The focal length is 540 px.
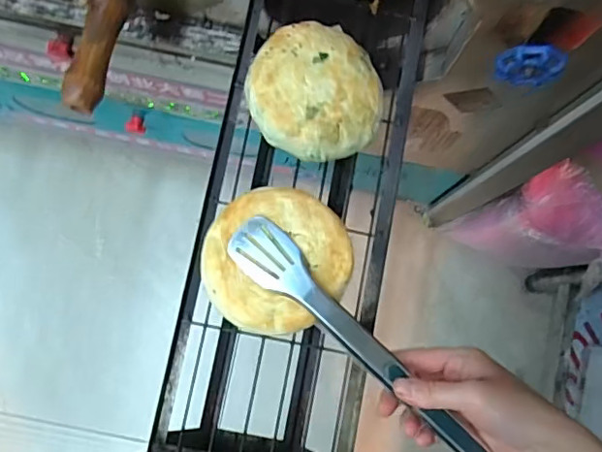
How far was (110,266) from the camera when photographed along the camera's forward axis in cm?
116.5

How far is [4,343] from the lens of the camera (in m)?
1.108

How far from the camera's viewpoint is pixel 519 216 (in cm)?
89.6

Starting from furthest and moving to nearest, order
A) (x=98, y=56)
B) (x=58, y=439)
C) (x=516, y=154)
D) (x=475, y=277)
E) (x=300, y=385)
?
(x=475, y=277), (x=58, y=439), (x=516, y=154), (x=300, y=385), (x=98, y=56)

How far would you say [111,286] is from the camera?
1162 mm

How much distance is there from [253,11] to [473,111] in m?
0.269

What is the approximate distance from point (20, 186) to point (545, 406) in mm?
1123

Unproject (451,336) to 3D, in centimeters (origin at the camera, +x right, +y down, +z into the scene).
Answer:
(32.9, 24.1, 119.2)

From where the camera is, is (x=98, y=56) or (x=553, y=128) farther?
(x=553, y=128)

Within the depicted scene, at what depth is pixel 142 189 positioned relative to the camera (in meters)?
1.193

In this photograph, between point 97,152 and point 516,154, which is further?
point 97,152

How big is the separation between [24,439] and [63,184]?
1.696 feet

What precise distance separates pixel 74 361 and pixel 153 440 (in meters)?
0.767

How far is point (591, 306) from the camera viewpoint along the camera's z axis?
3.239ft

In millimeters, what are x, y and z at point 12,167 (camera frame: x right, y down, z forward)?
(-624, -127, 1177)

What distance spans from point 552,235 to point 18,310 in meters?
1.029

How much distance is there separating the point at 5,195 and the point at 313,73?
3.159 feet

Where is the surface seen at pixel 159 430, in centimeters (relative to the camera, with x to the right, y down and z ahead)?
(-11.5, 16.6, 44.2)

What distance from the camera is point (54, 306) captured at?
1.122m

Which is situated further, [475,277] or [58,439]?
[475,277]

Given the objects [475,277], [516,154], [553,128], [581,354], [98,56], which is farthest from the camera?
[475,277]

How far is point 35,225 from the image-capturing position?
3.748 ft

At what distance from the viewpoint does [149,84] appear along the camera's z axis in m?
0.721
